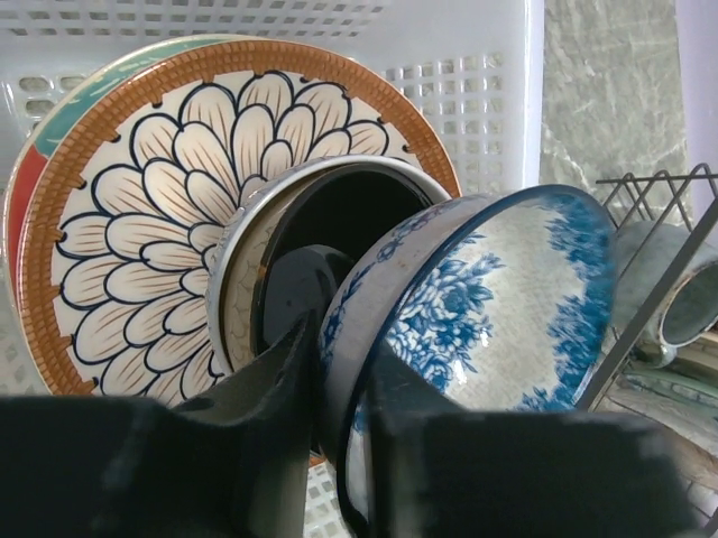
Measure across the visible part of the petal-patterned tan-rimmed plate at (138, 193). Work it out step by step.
Actual size ≈ 17.5 cm
Opposite edges: (28, 342), (372, 74)
Apparent size = √((372 - 28)² + (342 - 74)²) = 436 px
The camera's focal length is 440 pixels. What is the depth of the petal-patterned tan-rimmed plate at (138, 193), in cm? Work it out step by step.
Depth = focal length · actual size / apparent size = 440 · 17.5 / 436 = 17.7 cm
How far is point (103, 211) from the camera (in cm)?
17.3
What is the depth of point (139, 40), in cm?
20.2
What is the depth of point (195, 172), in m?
0.19
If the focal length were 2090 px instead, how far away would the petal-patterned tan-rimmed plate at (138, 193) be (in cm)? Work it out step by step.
Depth = focal length · actual size / apparent size = 2090 · 17.5 / 436 = 83.9 cm
